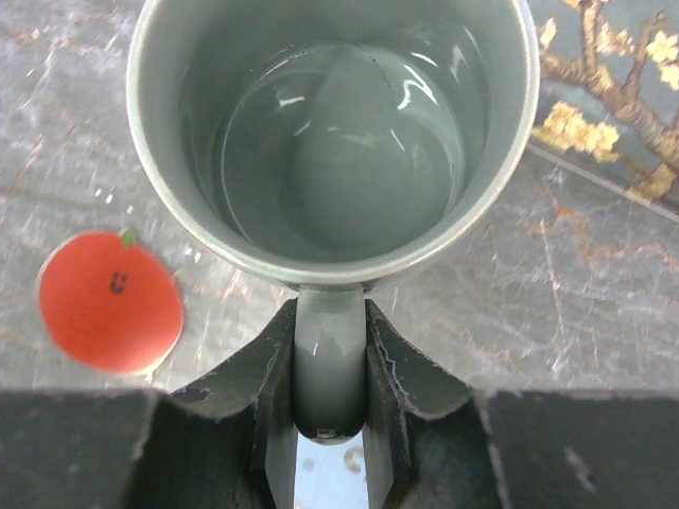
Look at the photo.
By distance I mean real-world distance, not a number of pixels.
the spot at pixel (660, 54) ↔ the spot at pixel (104, 32) distance - 0.297 m
the spot at pixel (331, 210) or the spot at pixel (104, 32) in front - the spot at pixel (331, 210)
viewer distance to the spot at pixel (536, 300) - 0.247 m
the spot at pixel (546, 351) or the spot at pixel (223, 151) farther away - the spot at pixel (546, 351)
the spot at pixel (660, 54) distance from lens - 0.233 m
